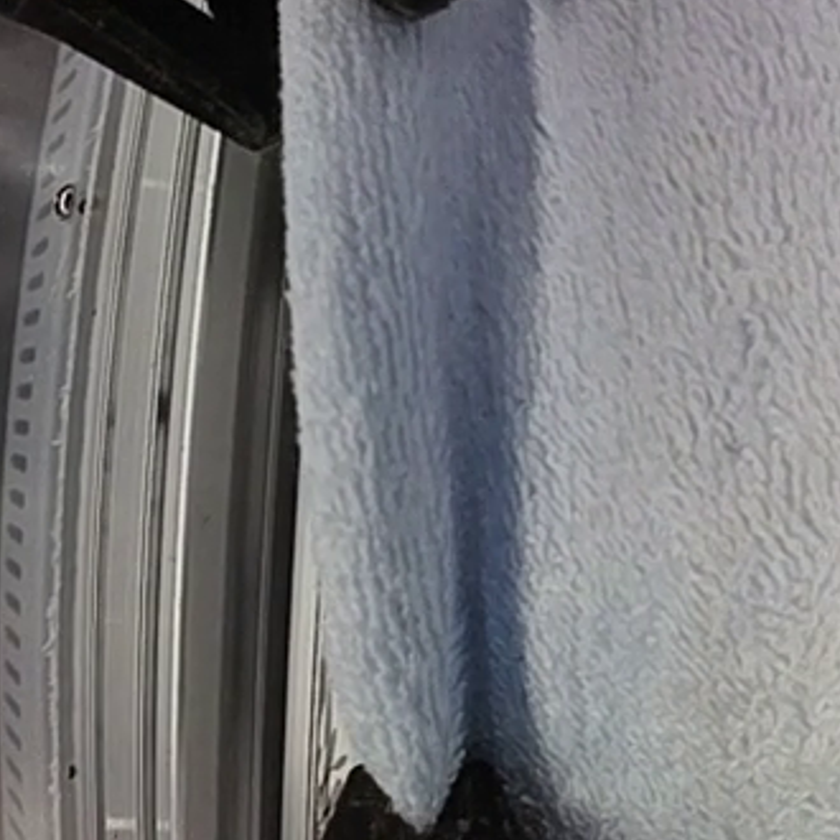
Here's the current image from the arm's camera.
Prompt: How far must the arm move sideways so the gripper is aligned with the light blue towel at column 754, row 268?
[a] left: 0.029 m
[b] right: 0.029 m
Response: [b] right: 0.029 m

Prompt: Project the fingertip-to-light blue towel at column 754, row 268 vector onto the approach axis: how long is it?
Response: 0.007 m

